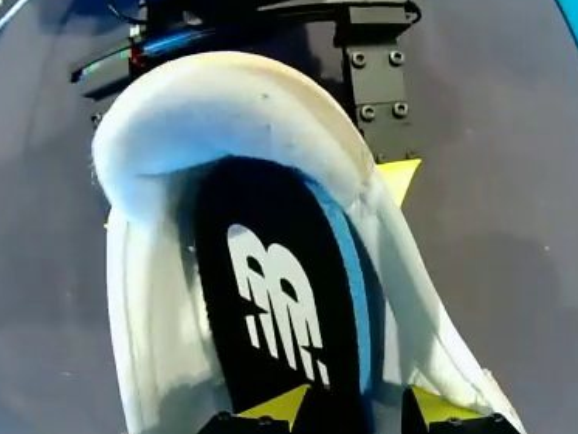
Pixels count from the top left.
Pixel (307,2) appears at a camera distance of 91 mm.
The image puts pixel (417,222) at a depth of 157 mm.
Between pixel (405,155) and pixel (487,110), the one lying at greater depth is pixel (487,110).
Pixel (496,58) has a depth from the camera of 169 mm.
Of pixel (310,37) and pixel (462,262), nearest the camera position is pixel (462,262).
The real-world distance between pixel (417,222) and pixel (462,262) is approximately 33 mm.
